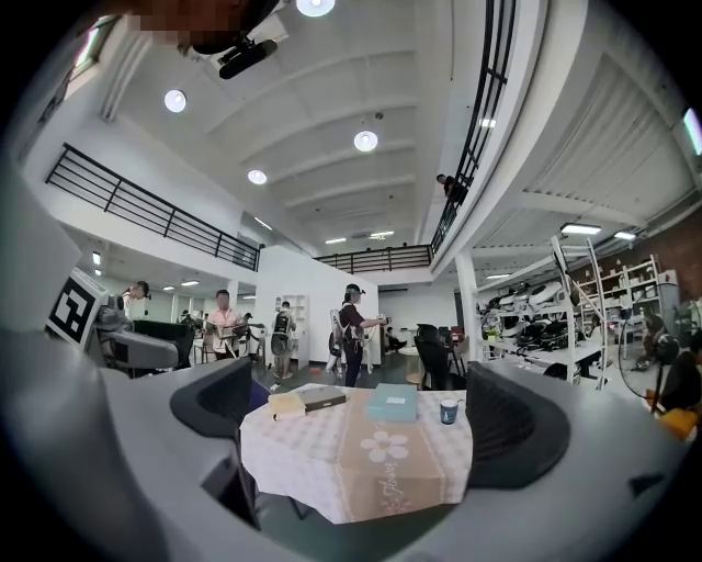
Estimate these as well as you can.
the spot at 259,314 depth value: 465cm
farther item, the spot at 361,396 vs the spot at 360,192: the spot at 360,192
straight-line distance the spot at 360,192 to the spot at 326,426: 693cm
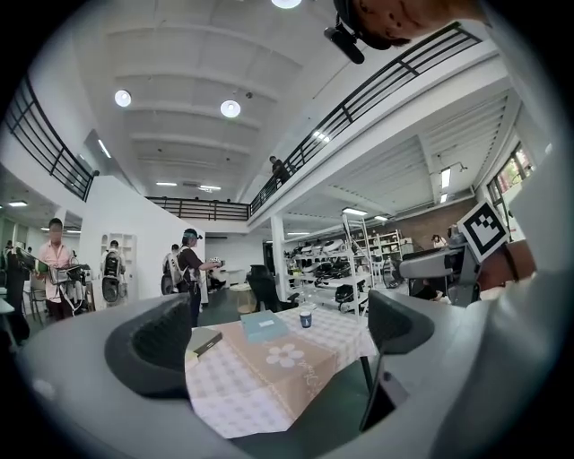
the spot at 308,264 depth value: 303cm
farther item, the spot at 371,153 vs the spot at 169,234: the spot at 169,234
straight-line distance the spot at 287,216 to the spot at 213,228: 292cm
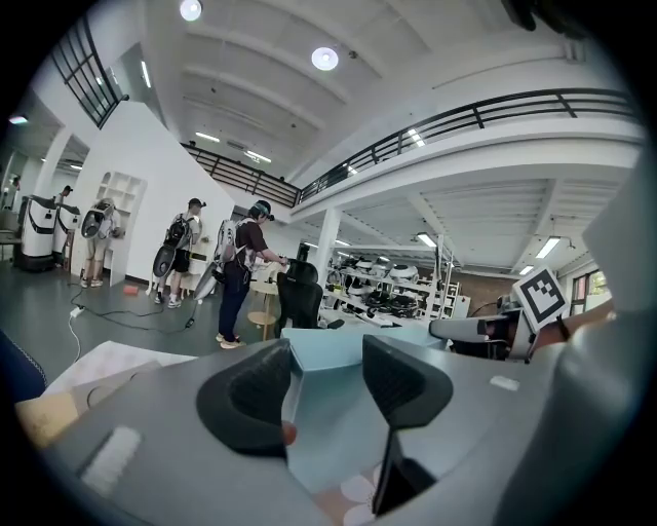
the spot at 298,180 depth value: 699cm
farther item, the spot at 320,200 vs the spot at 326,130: the spot at 326,130
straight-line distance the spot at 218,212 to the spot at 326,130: 460cm
